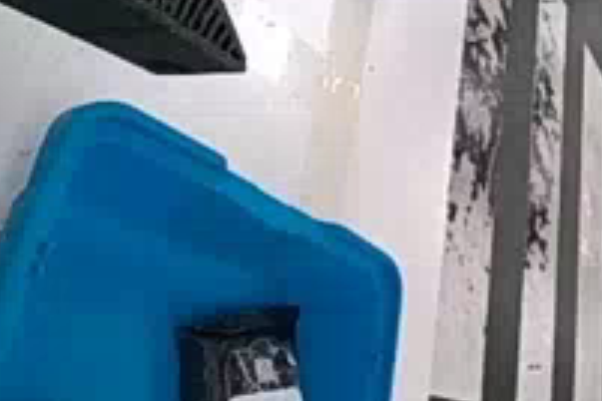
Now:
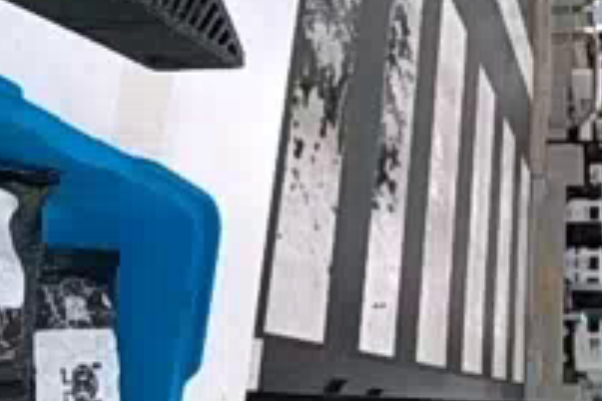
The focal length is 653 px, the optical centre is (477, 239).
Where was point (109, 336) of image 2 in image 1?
[296, 396]
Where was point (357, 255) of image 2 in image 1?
[511, 315]
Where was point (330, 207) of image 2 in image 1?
[484, 268]
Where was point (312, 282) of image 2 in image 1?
[469, 343]
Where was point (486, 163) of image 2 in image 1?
out of view
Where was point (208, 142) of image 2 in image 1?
[382, 204]
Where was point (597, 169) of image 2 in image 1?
out of view
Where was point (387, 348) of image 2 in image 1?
out of view
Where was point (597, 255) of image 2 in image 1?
out of view
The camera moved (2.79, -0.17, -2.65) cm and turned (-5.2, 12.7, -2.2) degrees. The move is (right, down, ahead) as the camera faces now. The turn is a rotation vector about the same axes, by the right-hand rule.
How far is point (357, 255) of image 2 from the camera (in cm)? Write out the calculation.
In image 1: (511, 315)
Lens distortion: small
Corrected for the turn = (511, 315) rotated by (5.2, -12.7, 2.2) degrees = (363, 254)
Shift in x = 363 - 357 = 6 px, too small to triangulate
Estimated depth ≈ 266.5 cm
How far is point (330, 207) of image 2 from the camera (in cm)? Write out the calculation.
In image 1: (484, 268)
Lens distortion: small
Corrected for the turn = (484, 268) rotated by (5.2, -12.7, 2.2) degrees = (337, 206)
Shift in x = 337 - 330 = 7 px, too small to triangulate
Estimated depth ≈ 242.2 cm
